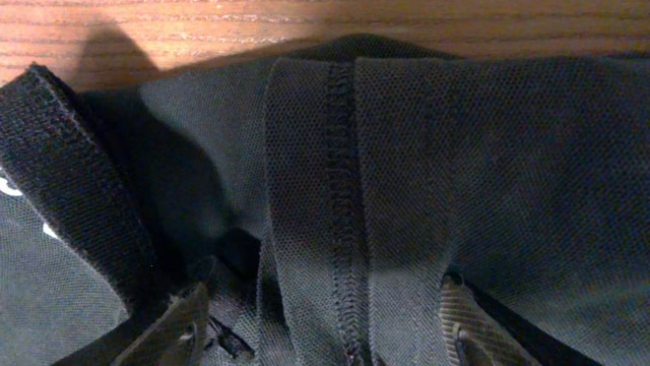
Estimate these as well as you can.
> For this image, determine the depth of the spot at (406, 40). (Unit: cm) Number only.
9.9
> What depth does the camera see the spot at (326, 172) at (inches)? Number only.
3.3
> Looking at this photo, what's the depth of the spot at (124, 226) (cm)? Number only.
9.8
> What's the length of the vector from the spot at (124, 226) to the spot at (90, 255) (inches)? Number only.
0.5
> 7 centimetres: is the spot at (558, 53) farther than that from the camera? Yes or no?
Yes
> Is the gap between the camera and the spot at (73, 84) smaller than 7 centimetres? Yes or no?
No
